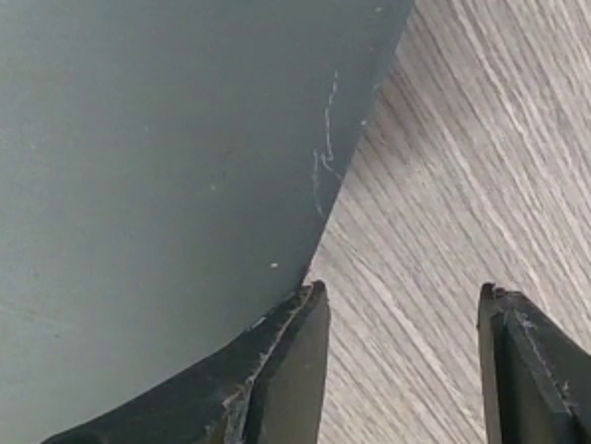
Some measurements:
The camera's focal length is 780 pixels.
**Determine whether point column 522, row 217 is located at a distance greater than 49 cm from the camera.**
No.

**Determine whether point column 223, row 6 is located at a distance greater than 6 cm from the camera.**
Yes.

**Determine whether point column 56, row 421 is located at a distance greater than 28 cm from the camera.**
No.

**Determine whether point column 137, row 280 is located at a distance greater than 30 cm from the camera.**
No.

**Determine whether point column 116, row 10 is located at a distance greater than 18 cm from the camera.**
No.

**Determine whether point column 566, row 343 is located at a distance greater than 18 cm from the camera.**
No.

